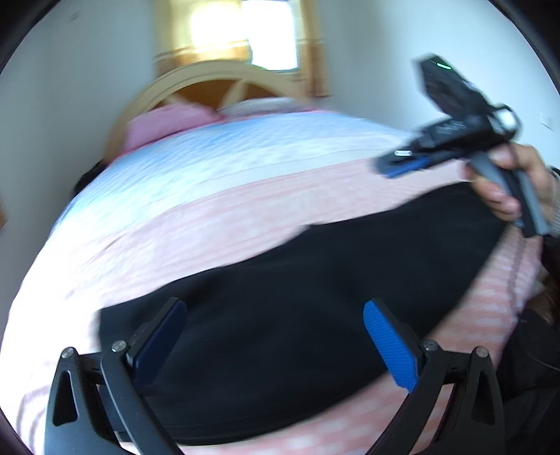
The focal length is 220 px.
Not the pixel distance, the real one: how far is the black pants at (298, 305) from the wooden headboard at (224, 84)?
6.0 ft

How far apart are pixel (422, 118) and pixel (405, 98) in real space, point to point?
0.8 ft

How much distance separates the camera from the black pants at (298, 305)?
0.6 ft

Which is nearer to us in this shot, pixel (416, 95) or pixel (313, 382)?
Pixel (313, 382)

